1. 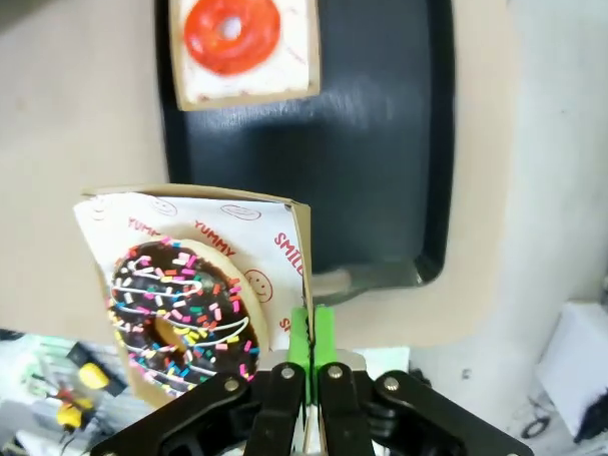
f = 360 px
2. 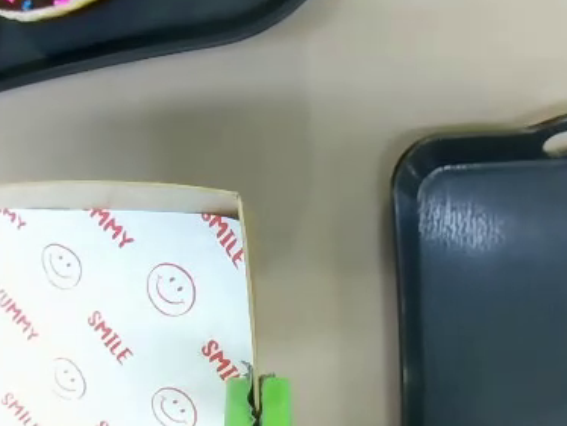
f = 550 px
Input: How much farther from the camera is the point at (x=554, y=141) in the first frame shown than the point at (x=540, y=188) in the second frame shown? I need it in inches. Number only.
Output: 33
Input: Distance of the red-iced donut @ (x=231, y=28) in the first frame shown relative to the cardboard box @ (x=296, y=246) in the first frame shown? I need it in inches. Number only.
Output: 9
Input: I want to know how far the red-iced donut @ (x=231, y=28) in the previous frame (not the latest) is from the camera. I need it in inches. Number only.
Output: 11
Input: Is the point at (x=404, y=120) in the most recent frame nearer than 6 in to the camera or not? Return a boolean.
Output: false
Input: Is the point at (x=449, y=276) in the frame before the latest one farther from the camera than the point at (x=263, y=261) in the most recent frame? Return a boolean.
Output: true
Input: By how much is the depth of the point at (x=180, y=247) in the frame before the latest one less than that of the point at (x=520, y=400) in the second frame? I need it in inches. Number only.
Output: 8
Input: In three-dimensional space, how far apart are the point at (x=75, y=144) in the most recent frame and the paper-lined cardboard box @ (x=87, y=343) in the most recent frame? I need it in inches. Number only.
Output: 8
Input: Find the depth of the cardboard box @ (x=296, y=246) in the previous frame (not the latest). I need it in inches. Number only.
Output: 6
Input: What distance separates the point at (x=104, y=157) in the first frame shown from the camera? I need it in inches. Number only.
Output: 15
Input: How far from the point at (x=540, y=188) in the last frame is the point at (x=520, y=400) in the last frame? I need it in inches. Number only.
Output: 6
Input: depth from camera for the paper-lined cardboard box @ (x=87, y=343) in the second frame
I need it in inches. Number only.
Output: 7
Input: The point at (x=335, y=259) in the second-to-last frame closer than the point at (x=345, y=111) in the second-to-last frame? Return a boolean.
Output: false
